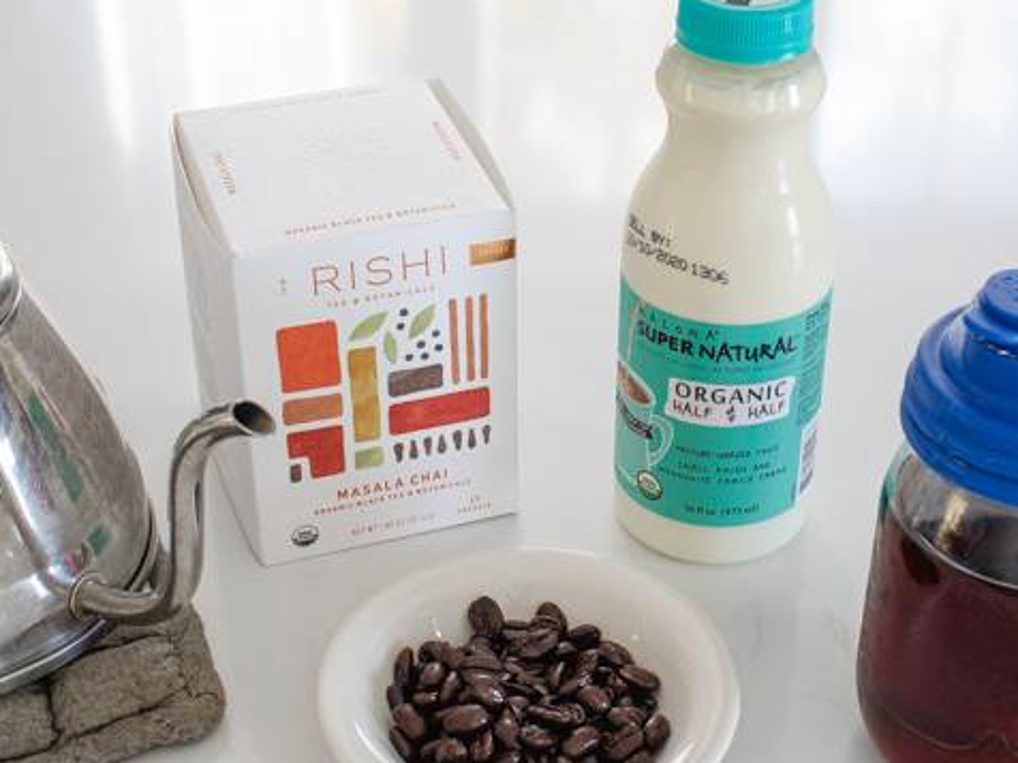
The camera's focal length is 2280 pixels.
How much distance separates the camera from the white ceramic bowl (cm)? Return JSON.
Answer:
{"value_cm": 74.0}
Distance, the plastic milk bottle at (726,281) to the teal bottle cap at (745,16) (cm)? Return JSON.
Answer:
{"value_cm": 8.6}
Say the depth of pixel (460,387). (Unit: cm) Return JSON.
Answer:
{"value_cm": 77.7}
